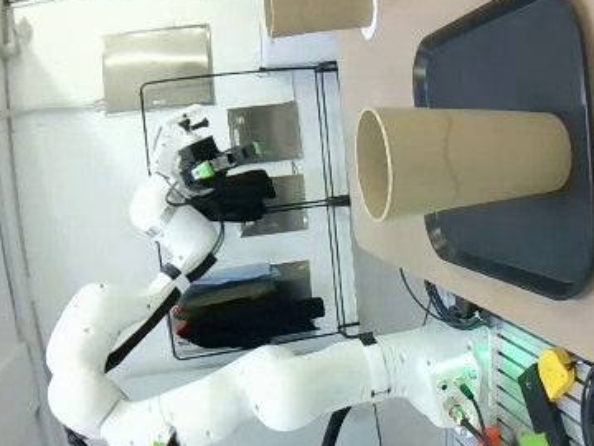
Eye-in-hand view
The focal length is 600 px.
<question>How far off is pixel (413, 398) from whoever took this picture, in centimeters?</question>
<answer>Maybe 95.6cm.</answer>
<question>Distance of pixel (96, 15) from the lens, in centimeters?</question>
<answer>422.1cm, roughly.</answer>
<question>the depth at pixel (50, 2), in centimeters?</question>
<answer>Estimated at 419.9cm.</answer>
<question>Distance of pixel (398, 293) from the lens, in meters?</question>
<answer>Pixel (398, 293) sits about 3.440m away.</answer>
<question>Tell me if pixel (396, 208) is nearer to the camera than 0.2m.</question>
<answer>No.</answer>
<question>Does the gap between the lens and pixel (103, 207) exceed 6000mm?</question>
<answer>No.</answer>
